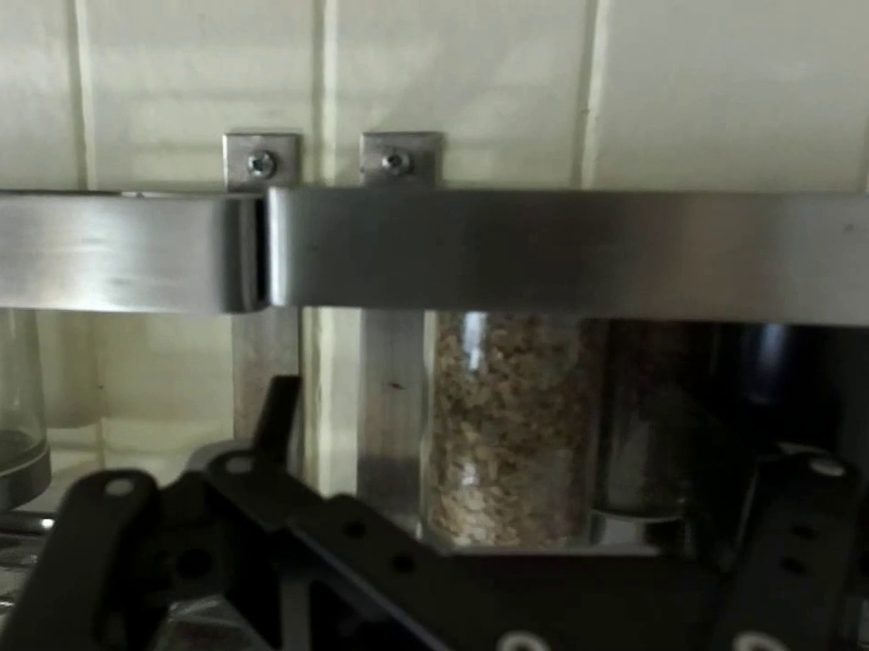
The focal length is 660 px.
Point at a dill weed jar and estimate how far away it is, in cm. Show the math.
Position in the image: (508, 453)
Endpoints: (429, 425), (596, 439)
Apparent size = √((596 - 429)² + (439 - 425)²) = 168 px
True size ≈ 3.8 cm
Depth = focal length × true size / apparent size = 660 × 3.8 / 168 = 14.9 cm
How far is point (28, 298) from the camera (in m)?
0.147
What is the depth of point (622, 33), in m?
0.196
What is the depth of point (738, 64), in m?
0.194
